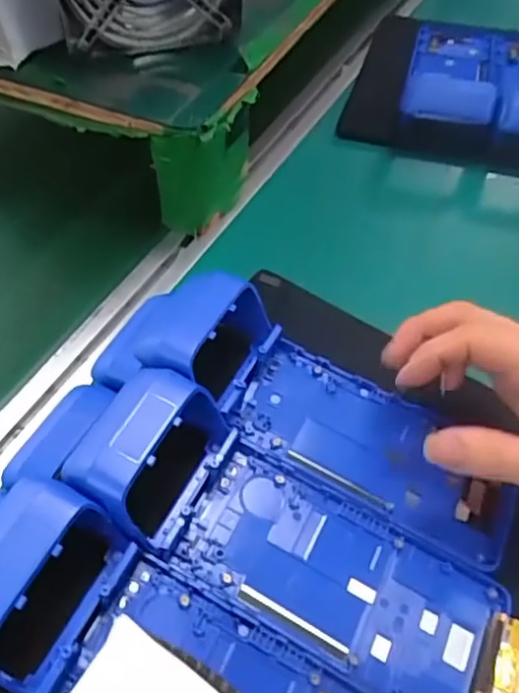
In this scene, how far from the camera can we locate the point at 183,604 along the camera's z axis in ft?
1.02

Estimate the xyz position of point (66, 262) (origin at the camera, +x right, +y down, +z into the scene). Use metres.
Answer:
(-0.208, -0.090, 0.679)

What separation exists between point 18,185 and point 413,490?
0.47 meters

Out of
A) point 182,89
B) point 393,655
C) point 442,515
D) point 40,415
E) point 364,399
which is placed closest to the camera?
point 393,655

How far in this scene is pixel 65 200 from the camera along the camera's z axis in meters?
0.63

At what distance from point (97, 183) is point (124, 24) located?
0.15 m

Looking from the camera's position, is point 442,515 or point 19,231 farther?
point 19,231

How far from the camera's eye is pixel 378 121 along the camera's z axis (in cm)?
63.5

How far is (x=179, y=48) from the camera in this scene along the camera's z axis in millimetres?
548

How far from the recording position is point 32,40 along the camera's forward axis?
0.53 meters

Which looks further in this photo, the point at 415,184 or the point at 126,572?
the point at 415,184

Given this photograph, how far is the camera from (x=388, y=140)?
25.60 inches

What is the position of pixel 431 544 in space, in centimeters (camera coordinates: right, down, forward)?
(9.0, 10.5, 35.2)

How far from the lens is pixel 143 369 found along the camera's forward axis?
1.150 feet

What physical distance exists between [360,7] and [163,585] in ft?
2.41

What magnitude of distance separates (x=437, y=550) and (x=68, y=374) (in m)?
0.28

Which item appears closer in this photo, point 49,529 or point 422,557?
point 49,529

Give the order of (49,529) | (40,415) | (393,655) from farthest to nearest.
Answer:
1. (40,415)
2. (393,655)
3. (49,529)

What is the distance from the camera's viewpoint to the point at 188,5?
52.4 cm

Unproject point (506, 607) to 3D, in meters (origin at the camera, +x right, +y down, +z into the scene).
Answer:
(0.124, 0.132, 0.342)

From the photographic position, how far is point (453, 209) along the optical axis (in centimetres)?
60.4

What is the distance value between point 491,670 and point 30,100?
508 millimetres
